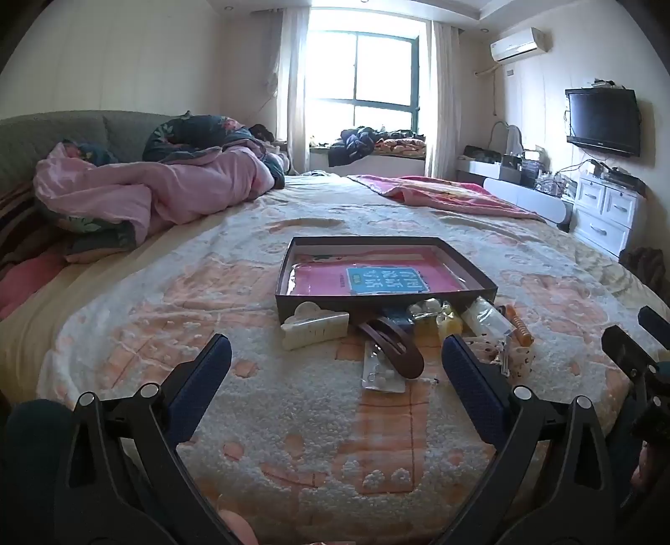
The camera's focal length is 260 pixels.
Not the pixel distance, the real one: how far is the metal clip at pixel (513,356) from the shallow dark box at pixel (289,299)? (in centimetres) approx. 25.1 cm
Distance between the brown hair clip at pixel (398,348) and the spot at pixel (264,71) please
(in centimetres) approx. 325.1 cm
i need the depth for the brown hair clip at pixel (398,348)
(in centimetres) approx. 23.4 cm
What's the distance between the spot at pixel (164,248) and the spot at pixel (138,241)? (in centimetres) approx. 12.4 cm
